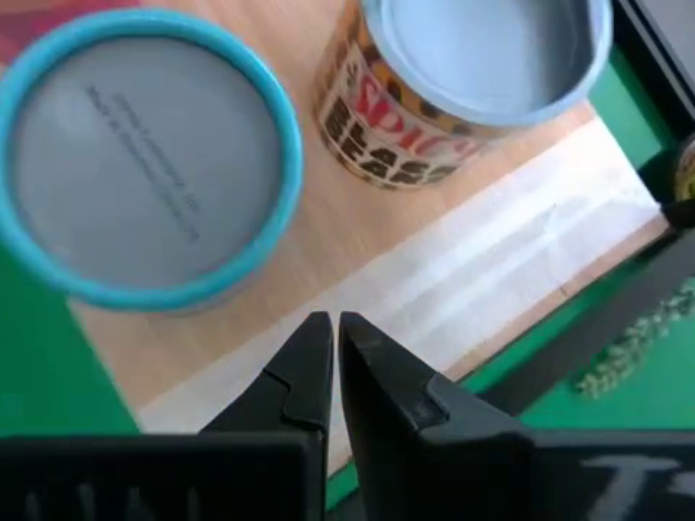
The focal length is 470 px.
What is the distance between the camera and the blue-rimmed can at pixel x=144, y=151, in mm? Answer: Estimated at 97 millimeters.
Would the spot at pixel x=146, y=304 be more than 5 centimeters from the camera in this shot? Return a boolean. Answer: true
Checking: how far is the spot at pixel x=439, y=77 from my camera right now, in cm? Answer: 11.6 centimeters from the camera.
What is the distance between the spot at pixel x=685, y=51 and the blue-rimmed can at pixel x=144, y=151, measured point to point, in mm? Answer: 448 millimeters
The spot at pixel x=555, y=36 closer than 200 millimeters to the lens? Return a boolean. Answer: true
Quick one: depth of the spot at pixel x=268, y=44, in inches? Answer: About 6.4 inches from the camera.
